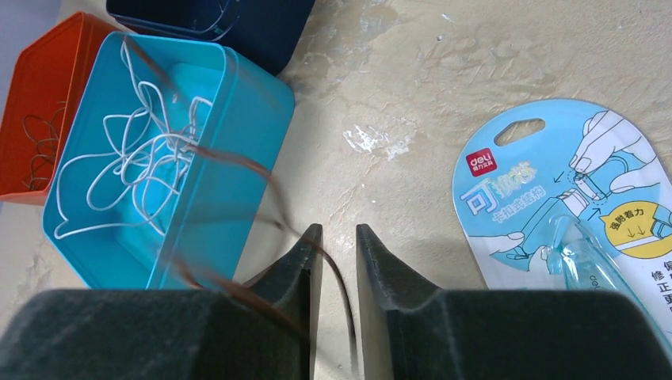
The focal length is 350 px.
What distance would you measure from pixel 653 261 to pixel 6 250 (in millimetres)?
701

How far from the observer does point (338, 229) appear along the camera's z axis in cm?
20.8

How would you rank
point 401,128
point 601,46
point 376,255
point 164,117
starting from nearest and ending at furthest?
point 376,255 → point 601,46 → point 401,128 → point 164,117

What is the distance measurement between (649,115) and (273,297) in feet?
0.542

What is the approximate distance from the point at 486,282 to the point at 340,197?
0.308ft

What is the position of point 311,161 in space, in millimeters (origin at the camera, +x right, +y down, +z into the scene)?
(-20, -23, 227)

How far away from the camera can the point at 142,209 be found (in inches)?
12.28

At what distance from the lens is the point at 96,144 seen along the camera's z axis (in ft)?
1.015

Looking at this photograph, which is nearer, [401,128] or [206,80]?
[401,128]

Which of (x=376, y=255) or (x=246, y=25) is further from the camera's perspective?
(x=246, y=25)

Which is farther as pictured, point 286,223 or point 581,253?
point 286,223

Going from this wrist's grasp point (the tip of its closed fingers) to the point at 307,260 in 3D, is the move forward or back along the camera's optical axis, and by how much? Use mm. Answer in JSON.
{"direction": "back", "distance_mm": 48}

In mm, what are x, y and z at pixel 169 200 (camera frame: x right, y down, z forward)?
(-149, 4, 296)

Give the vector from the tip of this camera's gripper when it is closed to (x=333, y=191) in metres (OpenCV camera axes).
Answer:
(-0.004, -0.018, 0.065)

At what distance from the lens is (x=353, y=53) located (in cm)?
22.4

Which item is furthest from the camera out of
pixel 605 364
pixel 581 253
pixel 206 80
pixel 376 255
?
pixel 206 80

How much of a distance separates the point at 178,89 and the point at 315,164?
184 millimetres

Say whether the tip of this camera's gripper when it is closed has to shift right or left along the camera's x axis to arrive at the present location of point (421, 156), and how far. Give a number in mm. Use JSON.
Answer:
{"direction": "right", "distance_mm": 45}

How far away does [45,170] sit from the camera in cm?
43.6

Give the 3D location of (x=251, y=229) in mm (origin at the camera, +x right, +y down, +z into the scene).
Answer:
(-65, 24, 245)

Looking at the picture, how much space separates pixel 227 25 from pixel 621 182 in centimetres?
22.2

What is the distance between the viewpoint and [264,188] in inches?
9.57

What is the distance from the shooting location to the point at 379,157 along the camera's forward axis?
0.661 feet

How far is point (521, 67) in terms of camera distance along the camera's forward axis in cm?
16.9

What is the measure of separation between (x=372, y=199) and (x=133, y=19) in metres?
0.239

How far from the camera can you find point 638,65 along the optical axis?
144 millimetres

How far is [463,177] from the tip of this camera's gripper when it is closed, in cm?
7.0
